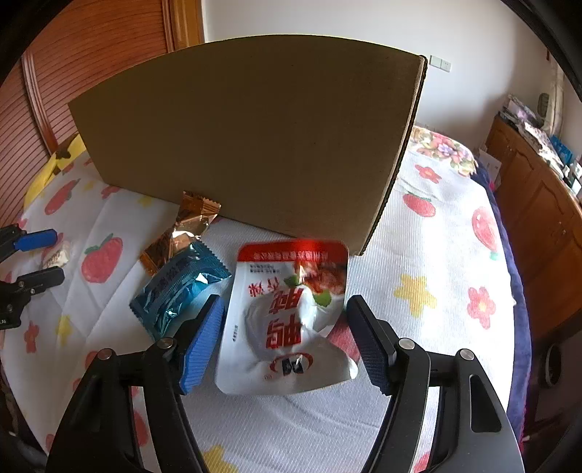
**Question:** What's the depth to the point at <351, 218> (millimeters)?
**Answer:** 113 millimeters

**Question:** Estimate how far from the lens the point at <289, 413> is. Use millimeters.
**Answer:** 81 millimeters

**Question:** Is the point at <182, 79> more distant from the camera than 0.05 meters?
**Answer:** yes

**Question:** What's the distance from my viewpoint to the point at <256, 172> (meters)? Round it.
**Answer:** 0.11 meters

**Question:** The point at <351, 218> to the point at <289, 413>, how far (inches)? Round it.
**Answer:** 4 inches

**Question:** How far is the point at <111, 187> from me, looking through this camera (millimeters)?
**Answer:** 194 millimeters

